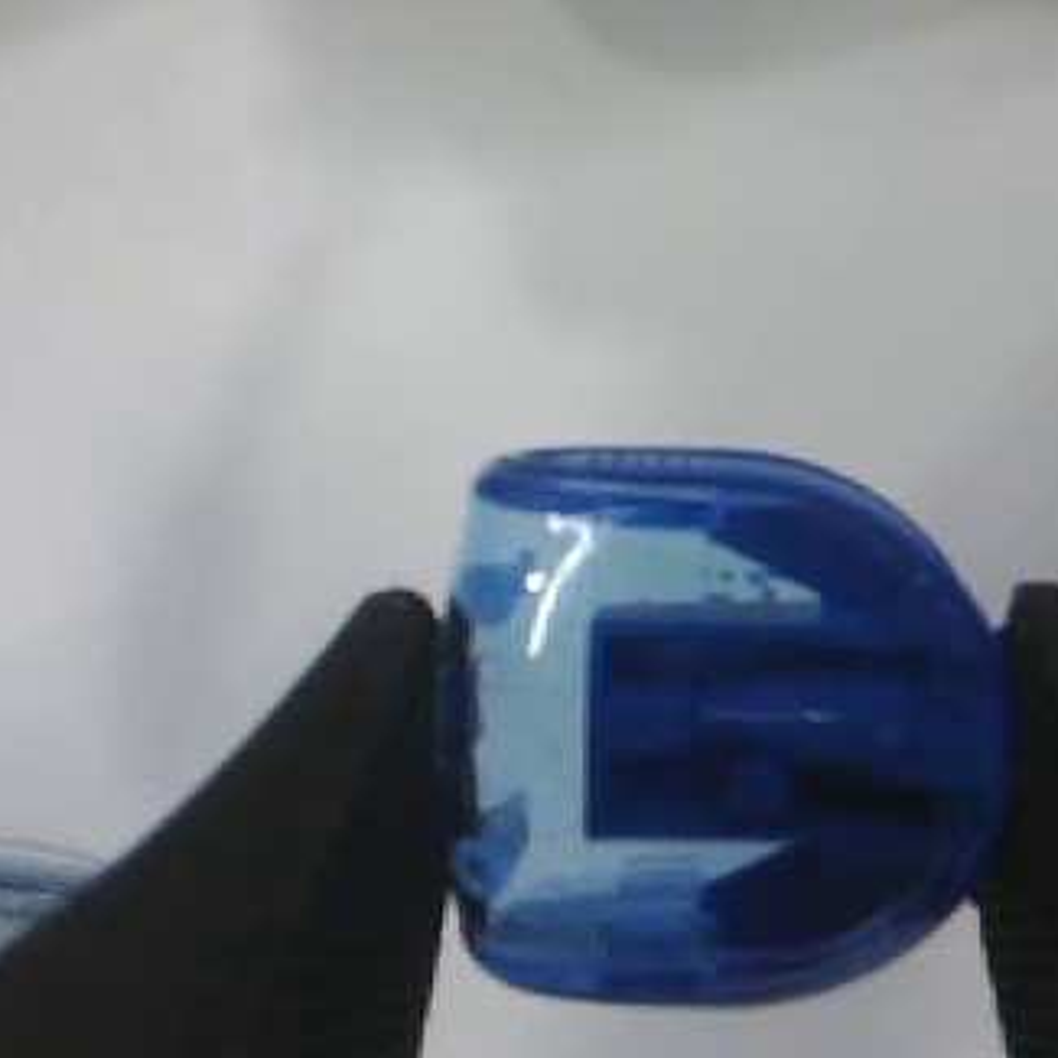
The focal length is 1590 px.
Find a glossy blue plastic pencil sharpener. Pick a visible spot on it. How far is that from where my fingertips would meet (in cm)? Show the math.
Where the fingertips would meet: at (707, 630), depth ≈ 12.1 cm
Glossy blue plastic pencil sharpener: at (727, 682), depth ≈ 10.8 cm
Ahead = object depth - fingertip depth = 10.8 - 12.1 = -1.3 cm
Right of the fingertips ≈ 0.1 cm
Down from the fingertips ≈ 0.1 cm
Distance = sqrt(ahead^2 + right^2 + down^2) = sqrt((-1.3)^2 + 0.1^2 + 0.1^2) = 1.3 cm
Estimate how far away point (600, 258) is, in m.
0.214
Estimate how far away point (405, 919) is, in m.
0.098
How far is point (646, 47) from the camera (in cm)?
21.5
